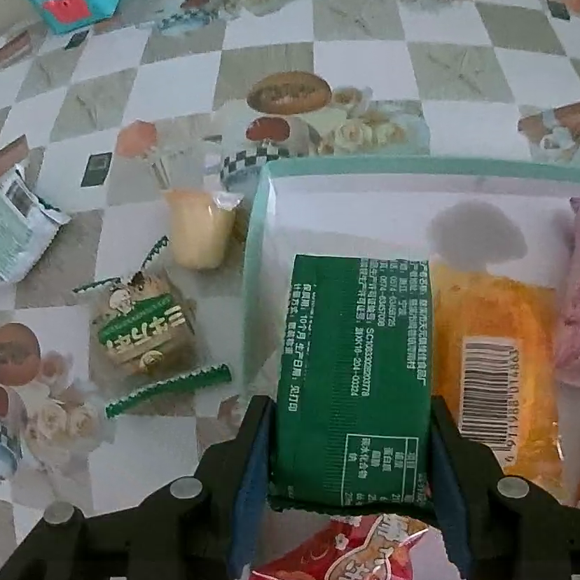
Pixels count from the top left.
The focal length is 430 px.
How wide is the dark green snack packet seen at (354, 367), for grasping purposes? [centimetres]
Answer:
3.9 centimetres
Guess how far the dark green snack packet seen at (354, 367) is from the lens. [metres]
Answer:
0.110 metres
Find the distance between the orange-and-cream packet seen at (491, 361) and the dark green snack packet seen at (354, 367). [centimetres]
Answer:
7.4 centimetres
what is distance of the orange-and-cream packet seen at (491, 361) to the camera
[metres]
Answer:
0.160 metres
